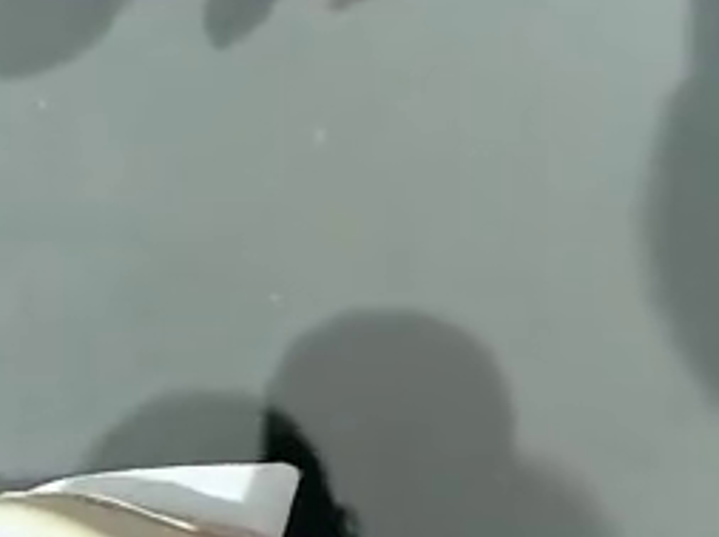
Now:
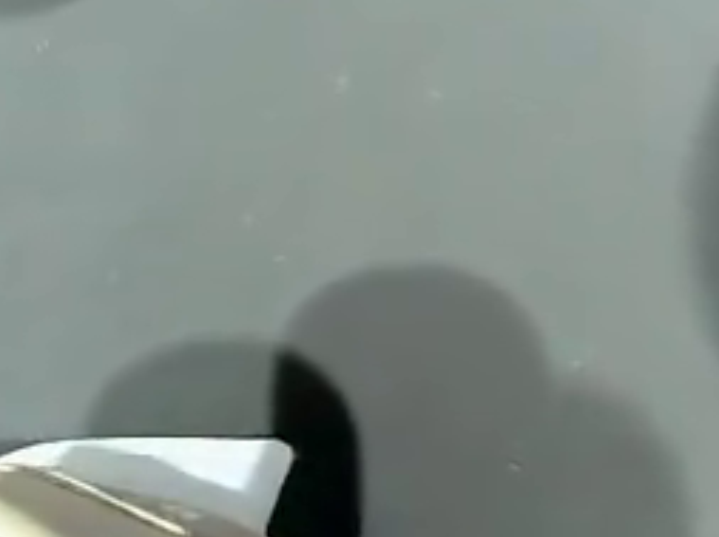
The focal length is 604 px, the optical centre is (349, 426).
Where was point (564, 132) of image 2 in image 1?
[523, 168]
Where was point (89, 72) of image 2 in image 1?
[81, 130]
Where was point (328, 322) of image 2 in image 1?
[314, 361]
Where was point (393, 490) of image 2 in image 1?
[384, 508]
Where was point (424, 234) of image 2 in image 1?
[399, 272]
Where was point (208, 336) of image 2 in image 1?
[206, 375]
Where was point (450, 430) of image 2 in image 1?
[432, 450]
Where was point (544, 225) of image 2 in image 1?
[508, 257]
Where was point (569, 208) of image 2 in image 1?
[531, 239]
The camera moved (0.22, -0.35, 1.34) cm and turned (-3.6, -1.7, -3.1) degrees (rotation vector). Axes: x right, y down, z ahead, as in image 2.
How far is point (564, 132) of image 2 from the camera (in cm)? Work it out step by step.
Match in image 1: (523, 168)
Lens distortion: too large to triangulate
Depth by eye ~ 15.5 cm
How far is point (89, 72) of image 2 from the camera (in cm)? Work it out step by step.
Match in image 1: (81, 130)
Lens distortion: too large to triangulate
Depth by eye ~ 14.9 cm
